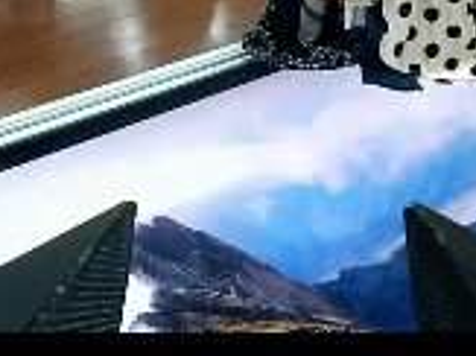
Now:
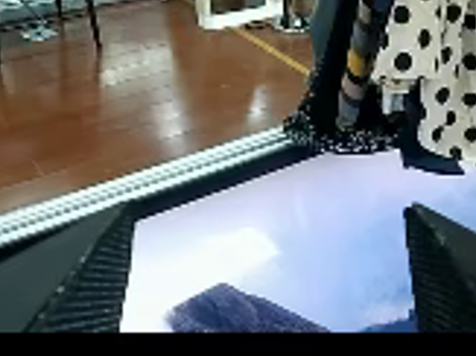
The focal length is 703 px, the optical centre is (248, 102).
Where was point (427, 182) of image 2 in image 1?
[385, 99]
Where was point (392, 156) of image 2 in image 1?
[352, 71]
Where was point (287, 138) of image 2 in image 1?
[247, 54]
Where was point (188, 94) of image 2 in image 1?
[146, 10]
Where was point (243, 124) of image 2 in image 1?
[203, 40]
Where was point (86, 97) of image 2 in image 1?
[40, 13]
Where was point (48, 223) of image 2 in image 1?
[2, 140]
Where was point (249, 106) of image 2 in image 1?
[209, 22]
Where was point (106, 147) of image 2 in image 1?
[62, 64]
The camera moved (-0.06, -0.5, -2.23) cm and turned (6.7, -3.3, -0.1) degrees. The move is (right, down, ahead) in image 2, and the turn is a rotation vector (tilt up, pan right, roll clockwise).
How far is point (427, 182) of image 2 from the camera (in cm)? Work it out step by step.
Same point in image 1: (385, 99)
Lens distortion: small
Without the rotation = (385, 99) rotated by (-6.7, 3.3, 0.1) degrees = (429, 182)
Shift in x = 429 - 427 = 2 px, too small to triangulate
Depth ≈ 120.4 cm
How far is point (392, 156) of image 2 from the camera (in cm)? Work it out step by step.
Same point in image 1: (352, 71)
Lens distortion: small
Without the rotation = (352, 71) rotated by (-6.7, 3.3, 0.1) degrees = (394, 154)
Shift in x = 394 - 392 = 2 px, too small to triangulate
Depth ≈ 127.1 cm
